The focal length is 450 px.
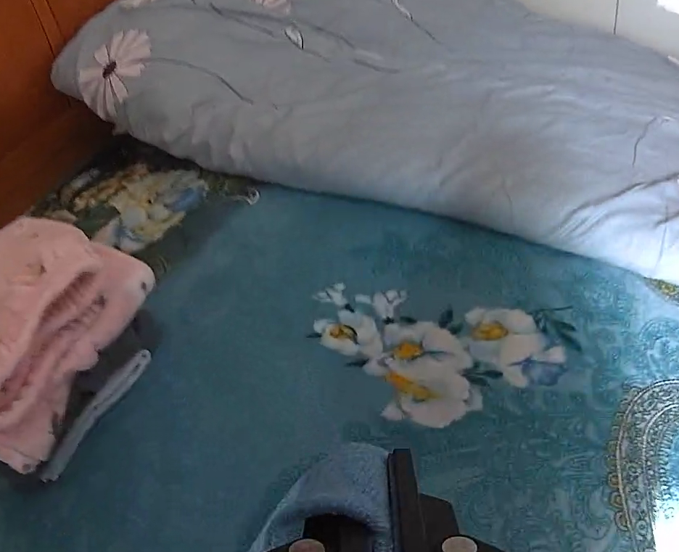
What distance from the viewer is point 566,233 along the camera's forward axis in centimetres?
41.1

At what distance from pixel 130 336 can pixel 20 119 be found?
0.64 metres

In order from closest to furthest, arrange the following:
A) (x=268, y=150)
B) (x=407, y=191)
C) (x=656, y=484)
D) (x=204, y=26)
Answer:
1. (x=656, y=484)
2. (x=407, y=191)
3. (x=268, y=150)
4. (x=204, y=26)

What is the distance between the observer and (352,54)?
74.1 cm

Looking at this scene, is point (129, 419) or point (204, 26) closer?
point (129, 419)

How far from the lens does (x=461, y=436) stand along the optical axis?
31.0 centimetres

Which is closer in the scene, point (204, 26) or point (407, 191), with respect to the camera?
point (407, 191)

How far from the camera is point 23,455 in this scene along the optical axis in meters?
0.25

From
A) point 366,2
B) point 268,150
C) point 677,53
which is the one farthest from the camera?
point 677,53

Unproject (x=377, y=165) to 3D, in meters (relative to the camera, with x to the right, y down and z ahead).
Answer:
(0.043, -0.130, 0.513)

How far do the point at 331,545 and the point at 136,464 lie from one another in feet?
1.06

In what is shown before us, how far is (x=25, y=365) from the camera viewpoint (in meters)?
0.26

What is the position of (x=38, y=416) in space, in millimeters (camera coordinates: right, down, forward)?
(-229, 94, 267)

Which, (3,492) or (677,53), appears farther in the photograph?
(677,53)

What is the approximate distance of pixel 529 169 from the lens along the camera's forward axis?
455mm

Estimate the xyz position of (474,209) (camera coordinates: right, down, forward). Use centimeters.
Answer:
(14.3, -7.4, 46.1)

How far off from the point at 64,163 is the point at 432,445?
2.940 feet

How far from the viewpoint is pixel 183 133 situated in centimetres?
63.1

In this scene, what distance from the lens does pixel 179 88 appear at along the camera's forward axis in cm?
63.5

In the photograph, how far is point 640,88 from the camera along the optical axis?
0.68m

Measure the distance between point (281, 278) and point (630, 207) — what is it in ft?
1.24

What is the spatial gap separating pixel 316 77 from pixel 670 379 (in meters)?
0.65

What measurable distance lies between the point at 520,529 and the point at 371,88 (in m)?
0.63
